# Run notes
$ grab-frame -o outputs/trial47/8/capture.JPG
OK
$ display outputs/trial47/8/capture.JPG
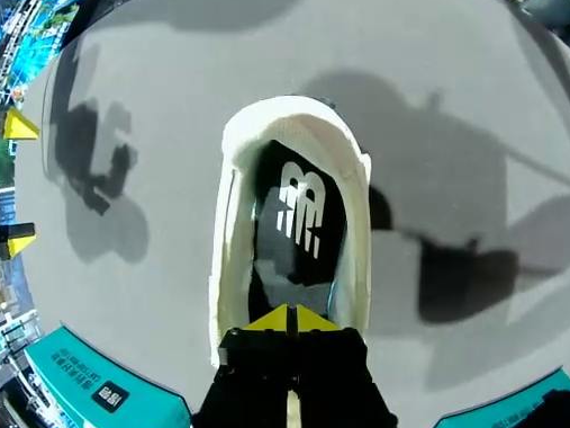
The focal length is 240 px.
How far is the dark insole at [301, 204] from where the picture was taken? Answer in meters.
0.151 m
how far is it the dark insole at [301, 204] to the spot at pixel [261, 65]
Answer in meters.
0.133 m
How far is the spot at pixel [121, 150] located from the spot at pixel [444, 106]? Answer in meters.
0.331 m
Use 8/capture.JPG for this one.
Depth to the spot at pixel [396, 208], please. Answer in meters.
0.179 m
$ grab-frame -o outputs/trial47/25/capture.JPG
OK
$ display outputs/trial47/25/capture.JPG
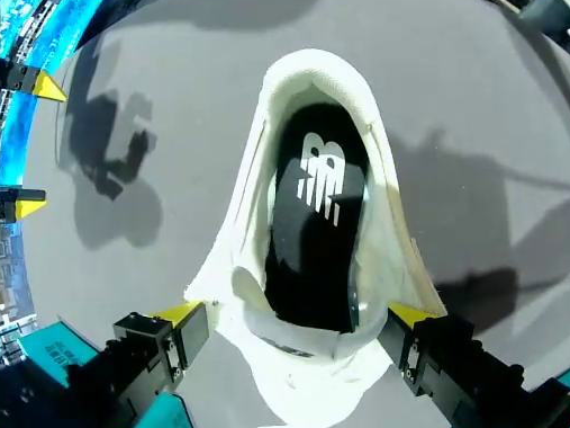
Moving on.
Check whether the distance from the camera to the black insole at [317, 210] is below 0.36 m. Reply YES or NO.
YES
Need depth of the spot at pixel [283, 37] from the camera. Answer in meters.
0.197 m
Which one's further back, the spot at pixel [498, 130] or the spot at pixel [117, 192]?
the spot at pixel [117, 192]
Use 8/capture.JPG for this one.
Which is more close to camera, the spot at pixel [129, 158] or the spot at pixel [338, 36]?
the spot at pixel [338, 36]
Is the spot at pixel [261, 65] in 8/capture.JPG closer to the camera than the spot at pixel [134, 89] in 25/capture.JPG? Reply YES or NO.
YES
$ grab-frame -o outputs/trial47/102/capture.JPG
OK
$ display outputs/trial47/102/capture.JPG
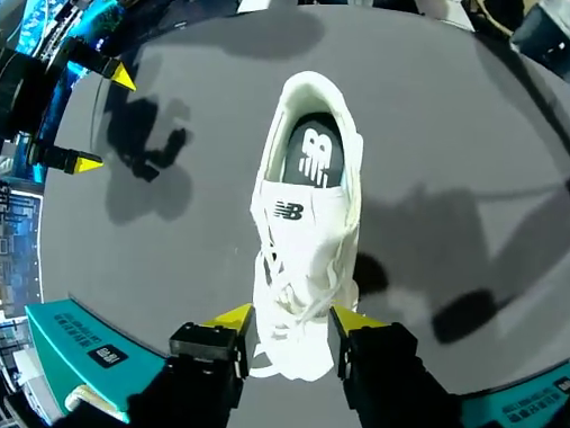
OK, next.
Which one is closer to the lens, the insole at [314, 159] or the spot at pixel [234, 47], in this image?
the insole at [314, 159]
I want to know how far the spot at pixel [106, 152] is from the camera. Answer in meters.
0.359 m
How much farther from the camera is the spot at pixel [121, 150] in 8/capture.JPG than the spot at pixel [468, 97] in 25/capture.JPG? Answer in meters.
0.056 m
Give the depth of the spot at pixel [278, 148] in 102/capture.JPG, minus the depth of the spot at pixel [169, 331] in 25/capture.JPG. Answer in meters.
0.133 m
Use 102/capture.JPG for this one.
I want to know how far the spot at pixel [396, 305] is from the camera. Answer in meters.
0.236 m
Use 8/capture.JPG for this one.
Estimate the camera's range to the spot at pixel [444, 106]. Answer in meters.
0.158 m
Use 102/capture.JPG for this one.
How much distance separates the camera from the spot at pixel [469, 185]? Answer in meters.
0.227 m
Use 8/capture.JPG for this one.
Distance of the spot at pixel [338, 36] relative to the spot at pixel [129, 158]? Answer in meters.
0.243 m
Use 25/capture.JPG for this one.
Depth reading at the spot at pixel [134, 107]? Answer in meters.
0.235 m
